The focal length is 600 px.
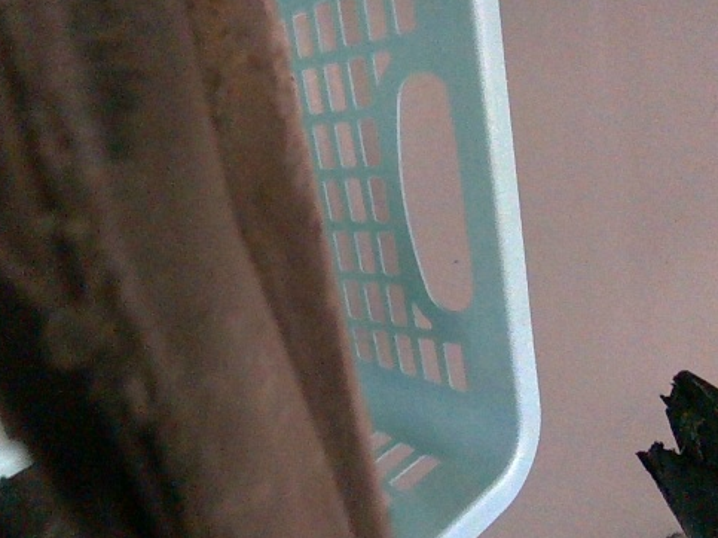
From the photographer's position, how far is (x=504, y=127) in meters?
0.240

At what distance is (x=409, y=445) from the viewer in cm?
31.7

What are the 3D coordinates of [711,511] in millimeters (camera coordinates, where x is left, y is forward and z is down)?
(-51, 85, 35)

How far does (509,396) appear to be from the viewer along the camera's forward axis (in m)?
0.275

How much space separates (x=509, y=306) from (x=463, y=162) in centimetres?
6.6

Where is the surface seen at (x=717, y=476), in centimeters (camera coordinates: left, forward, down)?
(-5.2, 8.5, 3.0)

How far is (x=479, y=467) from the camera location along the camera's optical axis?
0.283 meters

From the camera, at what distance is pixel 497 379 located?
278mm

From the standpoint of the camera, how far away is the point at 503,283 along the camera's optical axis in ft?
0.846

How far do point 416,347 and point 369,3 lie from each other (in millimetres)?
165

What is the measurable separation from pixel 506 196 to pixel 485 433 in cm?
11.7

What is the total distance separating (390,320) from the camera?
31.3 cm

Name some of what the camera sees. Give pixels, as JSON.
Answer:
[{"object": "oval cutout", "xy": [434, 192]}]

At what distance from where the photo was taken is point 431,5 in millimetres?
236
